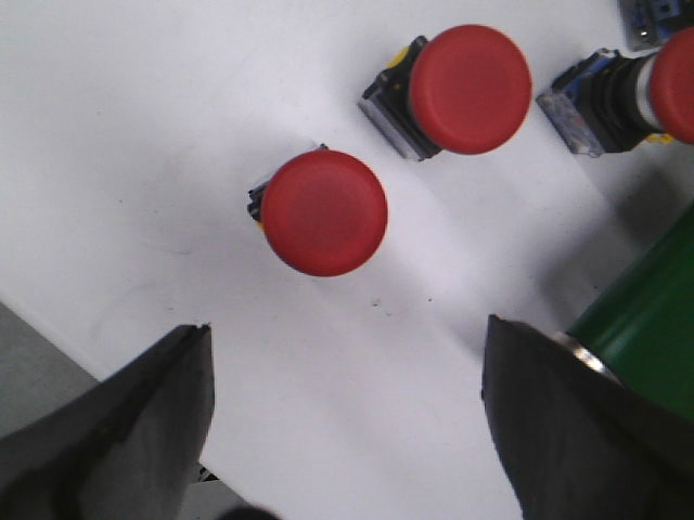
**what is distance of point <82, 263> to the camera
[cm]**
About 21.6 cm.

**what depth is point <103, 52> at
[cm]**
Somewhere near 20.7 cm.

**Which is the more faraway one, point <103, 101> or point <187, 389>?**
Point <103, 101>, by depth.

**How far away does point <235, 243> sit from the point where this was shot in cm?**
22.7 cm from the camera.

**What depth would a depth sensor at the camera report for point <351, 498> in cm?**
It's about 25.5 cm away.

